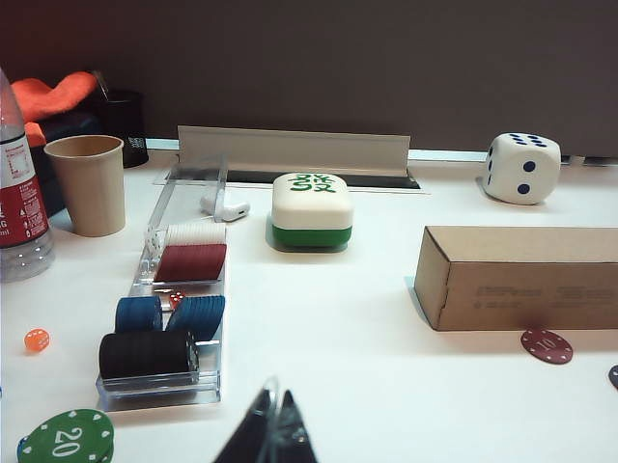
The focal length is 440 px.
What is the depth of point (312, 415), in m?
0.29
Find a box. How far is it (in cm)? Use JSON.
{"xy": [484, 277], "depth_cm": 34.6}
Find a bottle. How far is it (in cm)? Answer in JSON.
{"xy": [26, 243], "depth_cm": 39.1}
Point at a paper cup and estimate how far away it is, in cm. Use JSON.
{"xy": [87, 161], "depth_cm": 43.2}
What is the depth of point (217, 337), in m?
0.34
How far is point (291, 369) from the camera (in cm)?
32.0
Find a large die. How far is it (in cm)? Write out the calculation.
Location: (522, 163)
Edge pixels: (516, 202), (527, 134)
Span in pixels = √((527 − 516)² + (202 − 134)²) = 69 px
Real span ≈ 10.0 cm
Depth = focal length × real span ÷ span in pixels = 440 × 10.0 ÷ 69 = 63.8 cm
